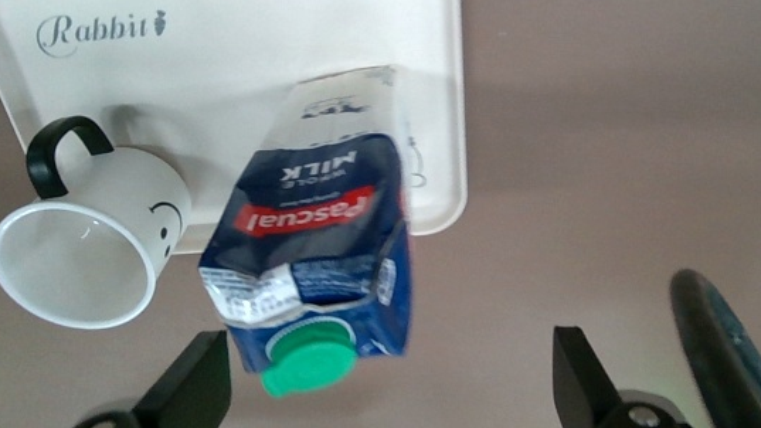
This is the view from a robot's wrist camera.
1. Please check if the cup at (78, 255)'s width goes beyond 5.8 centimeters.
Yes
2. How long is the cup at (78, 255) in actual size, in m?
Somewhere around 0.117 meters.
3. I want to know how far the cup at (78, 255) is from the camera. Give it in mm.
Roughly 367 millimeters.
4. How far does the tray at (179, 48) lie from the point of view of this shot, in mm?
About 360 millimeters.
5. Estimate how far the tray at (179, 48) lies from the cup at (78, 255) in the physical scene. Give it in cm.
Roughly 15.6 centimeters.
